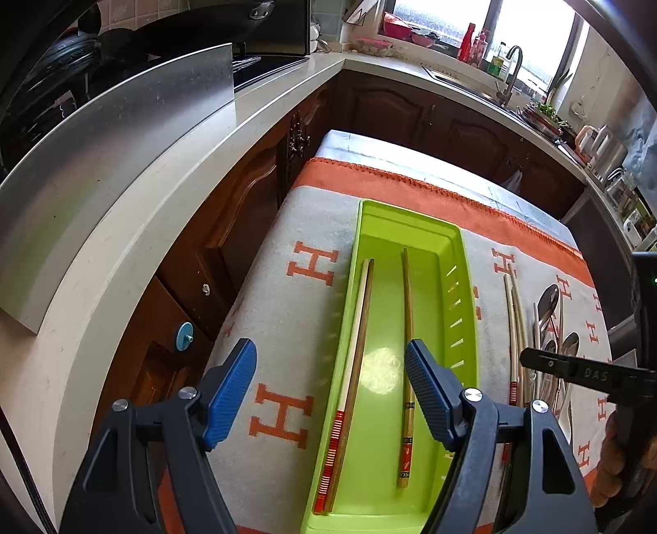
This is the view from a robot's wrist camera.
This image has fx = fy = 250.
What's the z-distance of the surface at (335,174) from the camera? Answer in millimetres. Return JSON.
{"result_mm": 343}
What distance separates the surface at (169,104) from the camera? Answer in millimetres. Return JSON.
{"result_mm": 162}
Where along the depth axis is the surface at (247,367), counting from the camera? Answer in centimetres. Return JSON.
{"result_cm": 10.4}
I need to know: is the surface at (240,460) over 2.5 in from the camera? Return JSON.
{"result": true}
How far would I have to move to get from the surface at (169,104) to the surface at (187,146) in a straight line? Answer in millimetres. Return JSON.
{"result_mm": 50}
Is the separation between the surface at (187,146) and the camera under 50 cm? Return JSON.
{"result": true}
